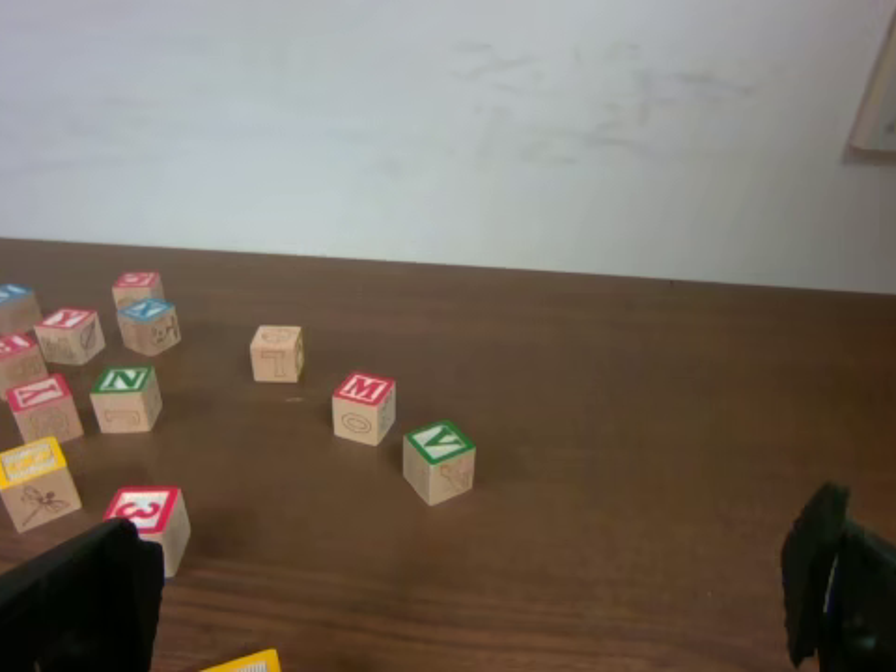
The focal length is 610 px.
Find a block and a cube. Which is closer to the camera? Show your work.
Block: at (32, 478), depth: about 29.9 cm
Cube: at (439, 448), depth: about 33.0 cm
Depths: 29.9 < 33.0
Closer to the camera: block
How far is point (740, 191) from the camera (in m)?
0.571
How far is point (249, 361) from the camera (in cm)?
45.5
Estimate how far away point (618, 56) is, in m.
0.522
